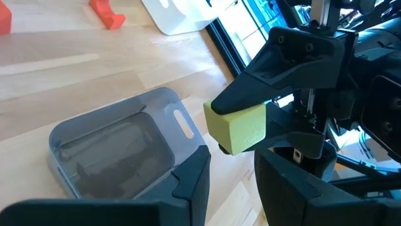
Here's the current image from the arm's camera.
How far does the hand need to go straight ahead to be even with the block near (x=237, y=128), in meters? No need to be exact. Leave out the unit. 0.04
